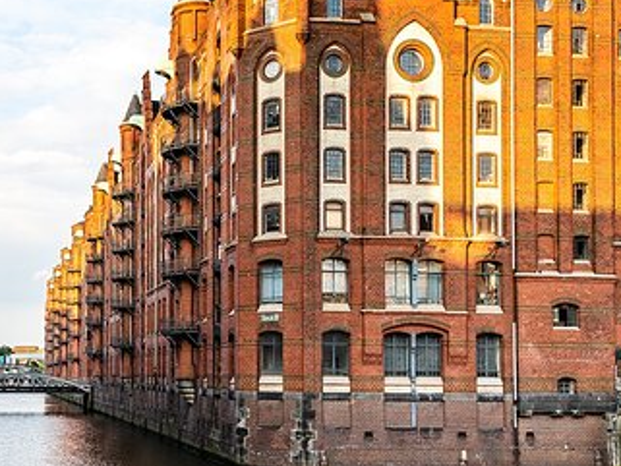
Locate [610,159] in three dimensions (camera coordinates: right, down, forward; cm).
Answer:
(1421, -353, 6171)

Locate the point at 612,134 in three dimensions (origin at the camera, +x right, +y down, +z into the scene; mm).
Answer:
(14355, -4742, 61865)

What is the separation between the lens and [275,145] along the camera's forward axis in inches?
2336

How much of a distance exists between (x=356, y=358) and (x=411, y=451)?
4.75m

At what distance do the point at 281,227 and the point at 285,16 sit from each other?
990cm

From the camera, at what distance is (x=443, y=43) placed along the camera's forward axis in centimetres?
6025

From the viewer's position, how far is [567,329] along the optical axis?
60.7 m

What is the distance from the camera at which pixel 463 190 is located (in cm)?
6031

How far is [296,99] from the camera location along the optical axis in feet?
192

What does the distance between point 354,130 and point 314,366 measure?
1104 cm

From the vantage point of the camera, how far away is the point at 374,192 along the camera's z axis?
59.2 m

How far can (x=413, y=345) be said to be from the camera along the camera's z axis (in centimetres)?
5910

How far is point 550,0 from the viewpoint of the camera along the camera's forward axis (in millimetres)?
61390

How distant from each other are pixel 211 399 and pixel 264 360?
31.4ft

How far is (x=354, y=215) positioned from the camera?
59115mm

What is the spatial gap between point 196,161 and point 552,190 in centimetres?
2390

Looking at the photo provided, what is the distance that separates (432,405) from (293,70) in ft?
54.1

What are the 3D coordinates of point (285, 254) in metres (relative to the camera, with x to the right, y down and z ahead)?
(-1.16, 0.97, 58.52)
